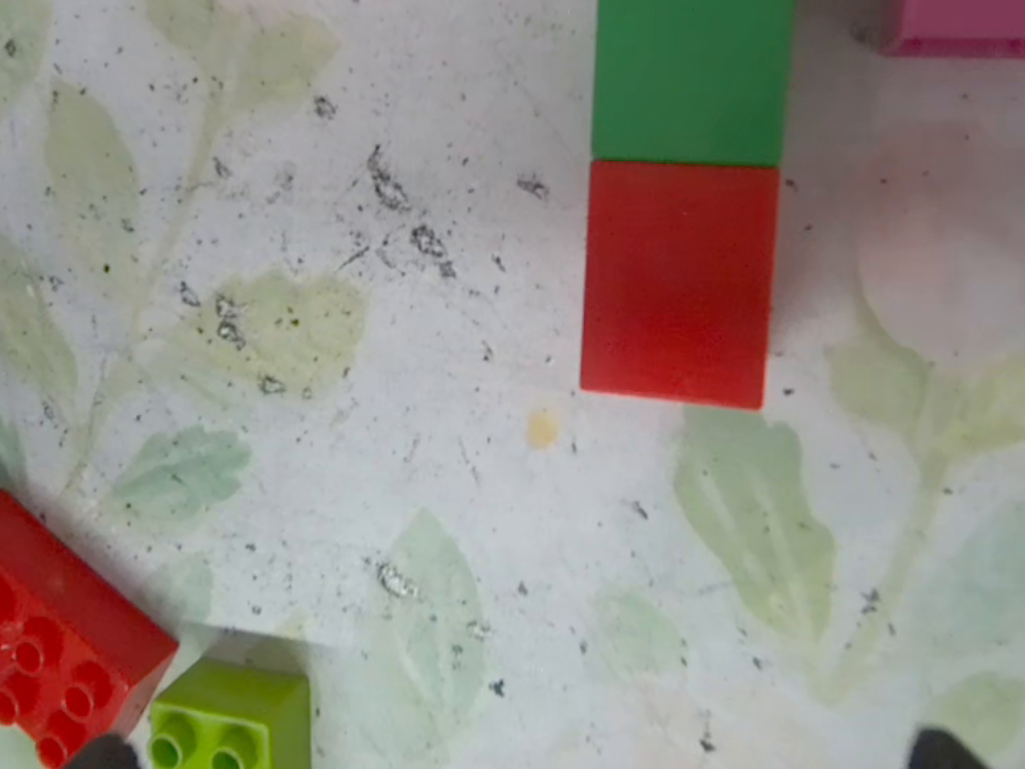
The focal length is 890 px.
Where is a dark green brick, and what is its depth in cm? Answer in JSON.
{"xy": [695, 17], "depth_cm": 14.5}
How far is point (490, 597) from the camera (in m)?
0.202
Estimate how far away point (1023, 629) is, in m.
0.172
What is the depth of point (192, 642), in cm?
22.6
